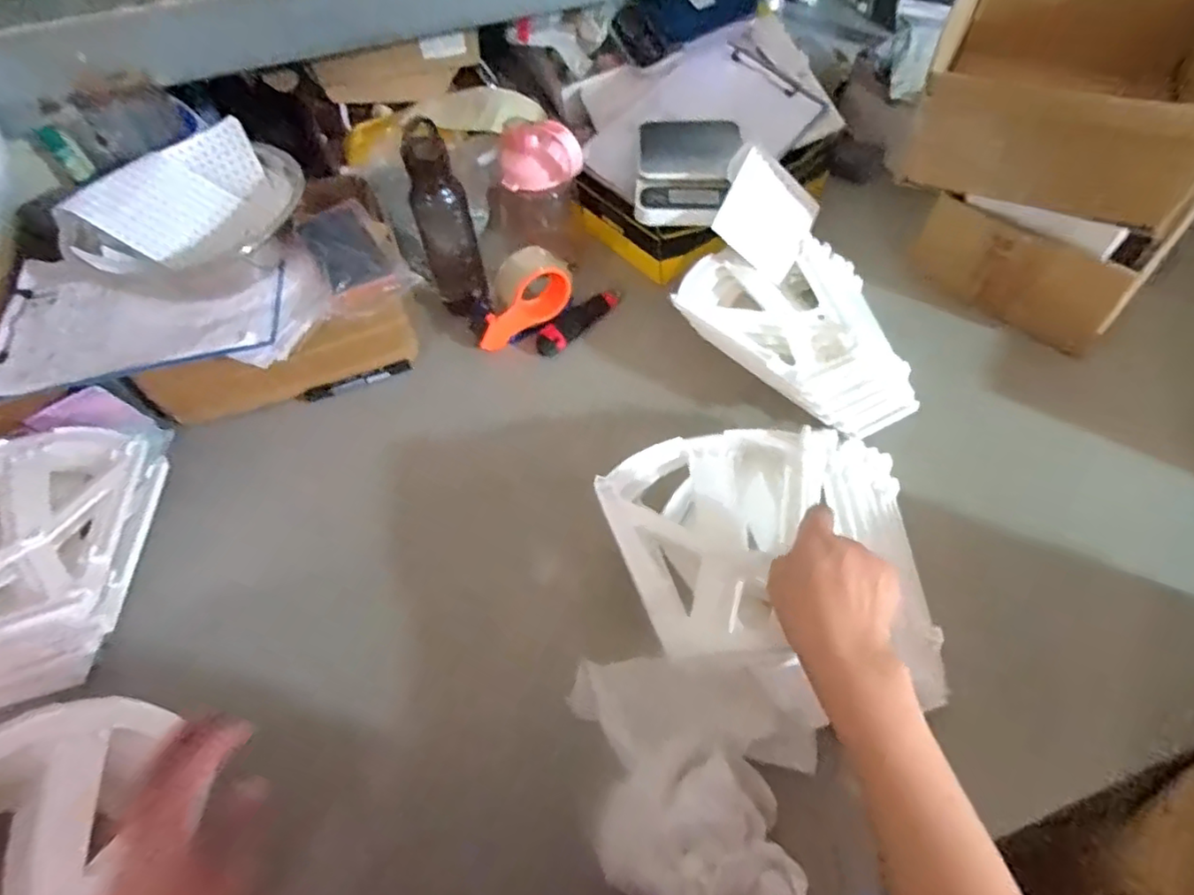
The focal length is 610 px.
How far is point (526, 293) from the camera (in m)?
0.761
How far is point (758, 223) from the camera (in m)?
0.761
